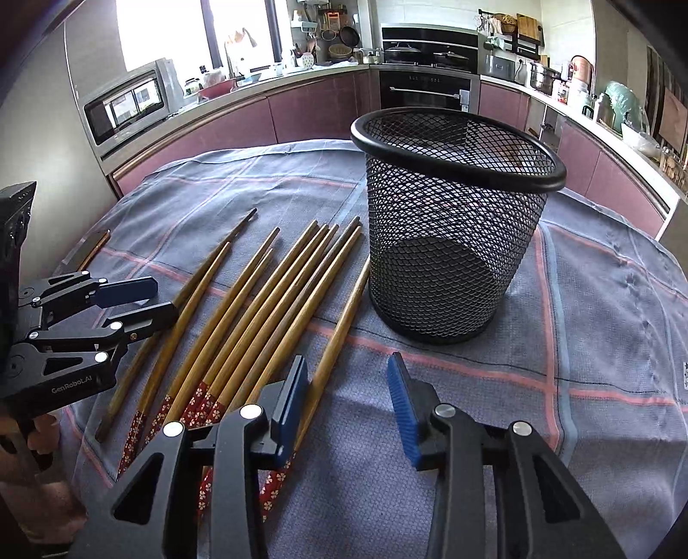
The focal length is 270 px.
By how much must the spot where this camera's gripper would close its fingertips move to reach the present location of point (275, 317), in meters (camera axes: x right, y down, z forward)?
(-0.041, -0.025, 0.019)

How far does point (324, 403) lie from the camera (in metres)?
0.12

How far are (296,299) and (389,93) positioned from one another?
2.35m

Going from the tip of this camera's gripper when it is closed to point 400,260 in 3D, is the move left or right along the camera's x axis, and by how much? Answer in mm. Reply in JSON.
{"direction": "right", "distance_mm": 22}

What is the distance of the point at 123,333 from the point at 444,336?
17.8 cm

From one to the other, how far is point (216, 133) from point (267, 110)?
31.5cm

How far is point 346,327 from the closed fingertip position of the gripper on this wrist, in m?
0.02

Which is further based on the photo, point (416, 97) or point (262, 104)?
point (416, 97)

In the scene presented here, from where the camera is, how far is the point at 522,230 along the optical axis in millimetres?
77

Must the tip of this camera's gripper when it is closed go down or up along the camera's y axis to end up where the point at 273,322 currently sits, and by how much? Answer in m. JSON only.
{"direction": "up", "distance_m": 0.023}

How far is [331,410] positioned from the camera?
0.382ft

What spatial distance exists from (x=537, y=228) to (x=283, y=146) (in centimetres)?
32.3

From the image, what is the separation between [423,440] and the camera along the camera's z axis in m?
0.07

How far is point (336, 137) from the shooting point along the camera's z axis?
153.8 centimetres

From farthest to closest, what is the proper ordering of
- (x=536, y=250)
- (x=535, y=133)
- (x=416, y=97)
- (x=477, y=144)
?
(x=416, y=97) > (x=535, y=133) > (x=536, y=250) > (x=477, y=144)

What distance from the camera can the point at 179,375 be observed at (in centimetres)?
12.9

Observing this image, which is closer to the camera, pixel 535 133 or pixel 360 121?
pixel 360 121

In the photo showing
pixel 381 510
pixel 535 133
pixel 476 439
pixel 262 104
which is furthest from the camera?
pixel 535 133

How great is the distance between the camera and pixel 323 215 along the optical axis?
0.701 feet

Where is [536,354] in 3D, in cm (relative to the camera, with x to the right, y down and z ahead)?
(10.7, 3.1, 11.7)

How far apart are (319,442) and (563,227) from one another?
260mm

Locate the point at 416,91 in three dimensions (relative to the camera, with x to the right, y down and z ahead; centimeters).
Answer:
(57.5, -166.9, 160.3)

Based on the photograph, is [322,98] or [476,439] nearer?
[476,439]

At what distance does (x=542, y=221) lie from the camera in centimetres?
18.2

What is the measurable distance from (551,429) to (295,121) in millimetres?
1409

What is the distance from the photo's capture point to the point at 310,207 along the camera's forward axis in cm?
22.2

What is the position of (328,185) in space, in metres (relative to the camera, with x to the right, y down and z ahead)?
(-0.016, -0.110, 0.242)
